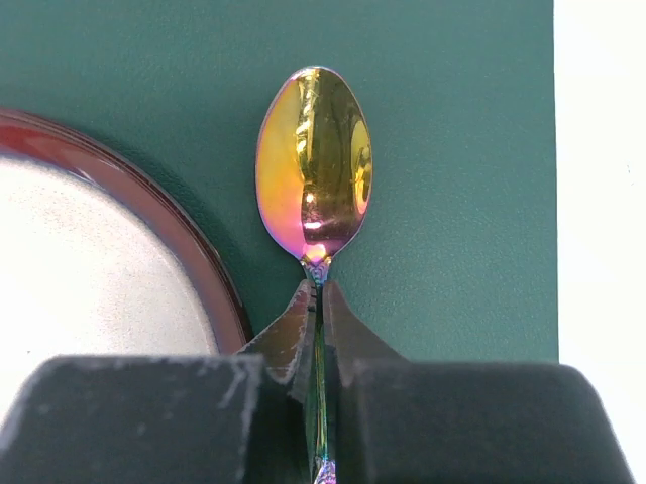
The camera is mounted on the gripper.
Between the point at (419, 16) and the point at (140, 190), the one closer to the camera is the point at (140, 190).
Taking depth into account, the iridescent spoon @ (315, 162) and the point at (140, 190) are 0.06 meters apart.
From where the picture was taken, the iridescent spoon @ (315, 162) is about 0.13 meters away.
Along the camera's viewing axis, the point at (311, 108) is 0.13 meters out.
